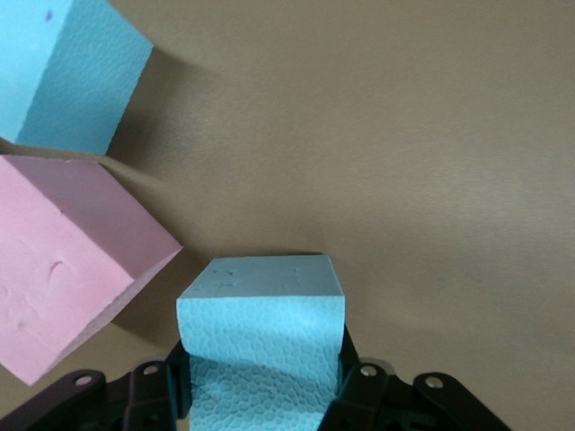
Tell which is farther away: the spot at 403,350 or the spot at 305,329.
The spot at 403,350
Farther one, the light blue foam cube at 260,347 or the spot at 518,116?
The spot at 518,116
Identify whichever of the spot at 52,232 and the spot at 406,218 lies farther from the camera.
The spot at 406,218
